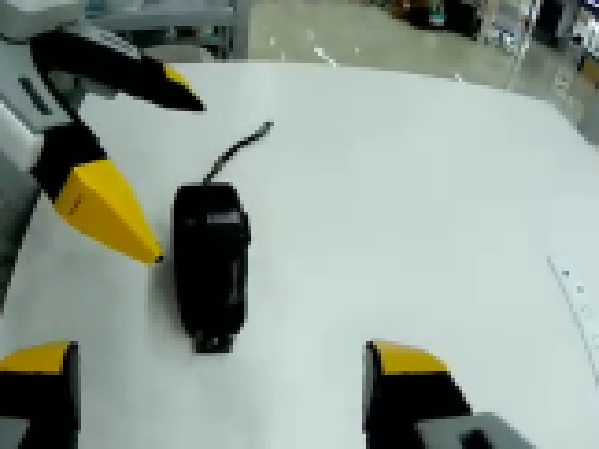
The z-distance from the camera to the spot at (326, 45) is 276.0 cm.
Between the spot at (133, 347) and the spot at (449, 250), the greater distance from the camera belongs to the spot at (449, 250).
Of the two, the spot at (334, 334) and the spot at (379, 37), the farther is the spot at (379, 37).
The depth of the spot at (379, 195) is 35.1 cm.
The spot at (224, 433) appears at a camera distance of 18.3 cm.
